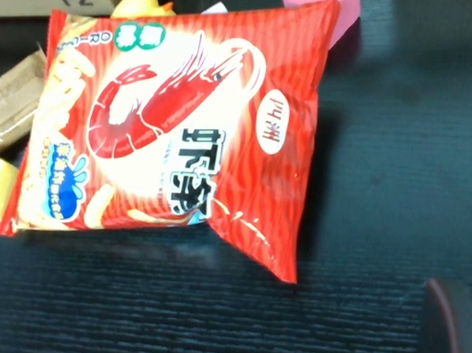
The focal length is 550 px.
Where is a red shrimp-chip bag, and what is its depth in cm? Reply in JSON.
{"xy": [175, 121], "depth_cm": 30.9}
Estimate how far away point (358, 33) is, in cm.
39.2
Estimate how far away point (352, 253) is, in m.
0.33
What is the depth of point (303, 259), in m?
0.33
